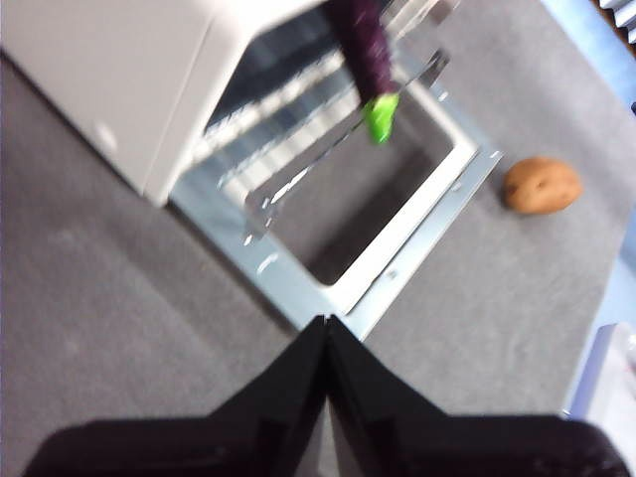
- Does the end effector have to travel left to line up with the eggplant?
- no
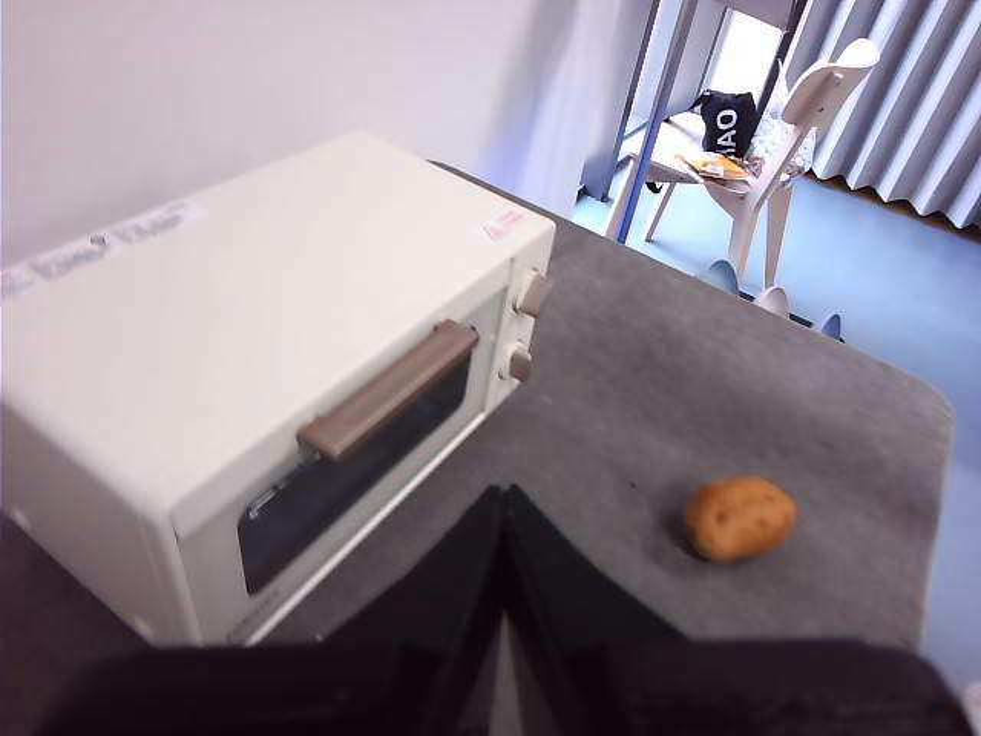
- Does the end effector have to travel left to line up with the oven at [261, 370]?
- yes
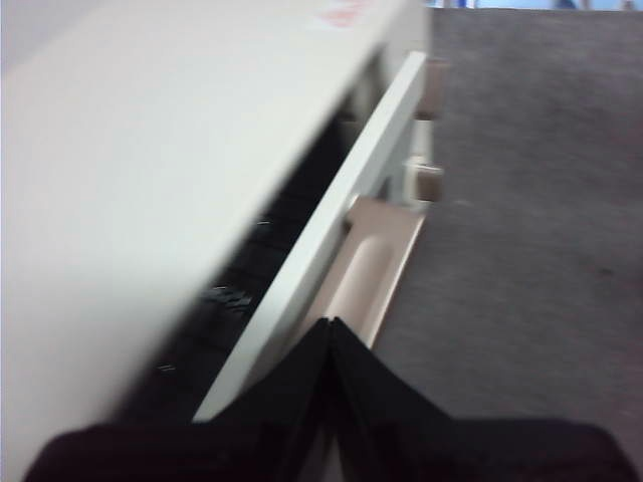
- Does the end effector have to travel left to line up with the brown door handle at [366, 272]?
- no
